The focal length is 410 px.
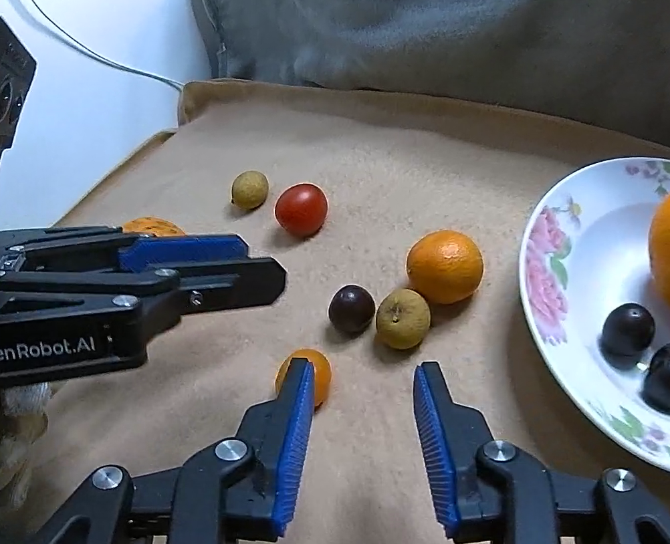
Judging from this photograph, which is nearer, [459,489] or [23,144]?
[459,489]

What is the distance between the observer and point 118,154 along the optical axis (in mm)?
409

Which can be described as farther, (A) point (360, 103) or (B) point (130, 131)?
(B) point (130, 131)

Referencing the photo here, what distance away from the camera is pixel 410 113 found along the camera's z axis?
0.313m

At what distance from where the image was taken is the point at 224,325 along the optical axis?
0.229 m

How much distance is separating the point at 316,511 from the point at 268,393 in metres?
0.064

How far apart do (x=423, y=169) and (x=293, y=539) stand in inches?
9.17

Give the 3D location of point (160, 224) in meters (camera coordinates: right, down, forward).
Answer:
(-0.112, -0.030, 0.247)

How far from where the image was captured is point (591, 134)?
0.221 metres

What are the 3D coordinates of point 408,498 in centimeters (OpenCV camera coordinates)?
(2.8, 8.8, 14.1)

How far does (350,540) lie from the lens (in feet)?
0.442

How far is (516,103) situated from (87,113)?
41.2cm

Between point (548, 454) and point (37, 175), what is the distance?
47.9 cm

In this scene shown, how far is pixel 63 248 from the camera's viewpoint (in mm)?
146

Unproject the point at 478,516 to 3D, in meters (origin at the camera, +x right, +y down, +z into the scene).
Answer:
(0.026, 0.046, 0.063)

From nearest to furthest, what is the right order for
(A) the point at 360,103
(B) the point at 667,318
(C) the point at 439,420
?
(C) the point at 439,420
(B) the point at 667,318
(A) the point at 360,103

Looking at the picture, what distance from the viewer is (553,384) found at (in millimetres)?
152

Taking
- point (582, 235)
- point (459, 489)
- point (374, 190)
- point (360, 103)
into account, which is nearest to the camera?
point (459, 489)

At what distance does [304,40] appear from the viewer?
13.60 inches

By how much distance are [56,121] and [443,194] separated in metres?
0.386

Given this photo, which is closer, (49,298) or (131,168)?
(49,298)

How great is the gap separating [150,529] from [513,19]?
0.285 metres

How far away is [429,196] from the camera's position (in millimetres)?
251
